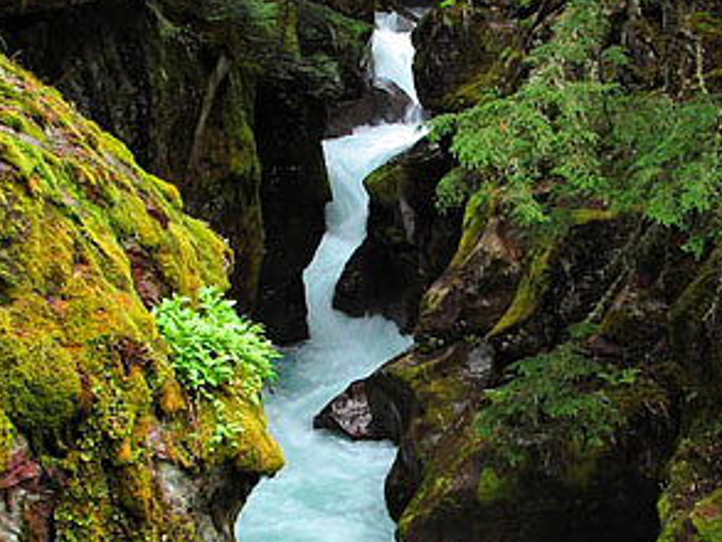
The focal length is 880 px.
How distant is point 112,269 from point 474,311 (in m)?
7.92

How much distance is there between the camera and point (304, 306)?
19.5 metres

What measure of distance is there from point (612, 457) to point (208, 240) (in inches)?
190

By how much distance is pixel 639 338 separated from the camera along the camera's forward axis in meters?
9.21

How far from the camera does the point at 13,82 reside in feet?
17.3

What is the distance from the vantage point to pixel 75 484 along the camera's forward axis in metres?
3.55

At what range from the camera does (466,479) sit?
9.34 meters

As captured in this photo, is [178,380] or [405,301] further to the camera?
[405,301]

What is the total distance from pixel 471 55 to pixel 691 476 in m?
11.5

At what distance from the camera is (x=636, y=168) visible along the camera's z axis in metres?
7.19

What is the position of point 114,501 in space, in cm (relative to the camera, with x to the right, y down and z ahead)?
(-98, 94, 366)

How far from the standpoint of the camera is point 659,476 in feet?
27.6

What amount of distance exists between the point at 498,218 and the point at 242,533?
18.2 ft

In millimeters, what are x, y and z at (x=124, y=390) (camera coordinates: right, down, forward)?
(-974, 509, 3825)

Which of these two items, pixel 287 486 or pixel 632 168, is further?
pixel 287 486

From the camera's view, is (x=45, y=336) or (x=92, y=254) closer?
(x=45, y=336)

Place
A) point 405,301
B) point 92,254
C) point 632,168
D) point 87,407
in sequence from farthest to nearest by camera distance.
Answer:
point 405,301, point 632,168, point 92,254, point 87,407

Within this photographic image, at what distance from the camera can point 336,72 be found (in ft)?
51.2

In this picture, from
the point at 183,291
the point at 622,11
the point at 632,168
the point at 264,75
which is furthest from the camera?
the point at 264,75

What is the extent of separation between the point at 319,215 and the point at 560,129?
447 inches

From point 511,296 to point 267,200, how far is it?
768 centimetres

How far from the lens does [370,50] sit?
24.9 metres

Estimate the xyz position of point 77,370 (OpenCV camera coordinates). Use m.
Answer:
(-1.10, 0.40, 3.64)
